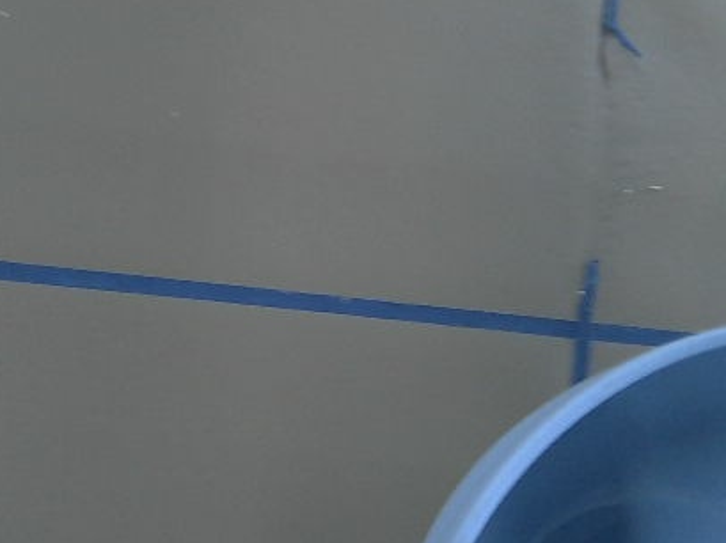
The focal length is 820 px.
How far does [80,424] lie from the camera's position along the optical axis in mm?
420

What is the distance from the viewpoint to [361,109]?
1.497ft

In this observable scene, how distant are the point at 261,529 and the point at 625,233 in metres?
0.26

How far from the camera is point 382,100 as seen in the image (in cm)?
45.8

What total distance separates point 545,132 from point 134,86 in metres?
0.23

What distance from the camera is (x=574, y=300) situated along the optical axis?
0.46 metres

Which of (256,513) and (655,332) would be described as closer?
(256,513)

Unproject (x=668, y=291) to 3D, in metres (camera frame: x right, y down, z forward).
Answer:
(0.171, 0.012, 0.469)

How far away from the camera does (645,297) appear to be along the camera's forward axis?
1.532 feet

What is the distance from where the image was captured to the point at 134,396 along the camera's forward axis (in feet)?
1.39

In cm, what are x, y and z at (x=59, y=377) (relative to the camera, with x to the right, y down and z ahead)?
(-15.7, 5.5, 42.1)

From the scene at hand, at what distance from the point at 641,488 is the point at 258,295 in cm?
27.0

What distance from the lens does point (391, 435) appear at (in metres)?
0.44

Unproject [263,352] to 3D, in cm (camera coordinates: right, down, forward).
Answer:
(-5.3, 4.3, 43.6)

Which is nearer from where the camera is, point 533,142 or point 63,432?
point 63,432

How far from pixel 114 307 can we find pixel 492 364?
0.672 ft

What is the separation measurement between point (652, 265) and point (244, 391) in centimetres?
23.8

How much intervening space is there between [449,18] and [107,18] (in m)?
0.19

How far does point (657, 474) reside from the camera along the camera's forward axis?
20.0 centimetres

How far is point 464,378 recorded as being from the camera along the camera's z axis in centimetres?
44.9

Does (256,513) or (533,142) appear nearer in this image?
(256,513)
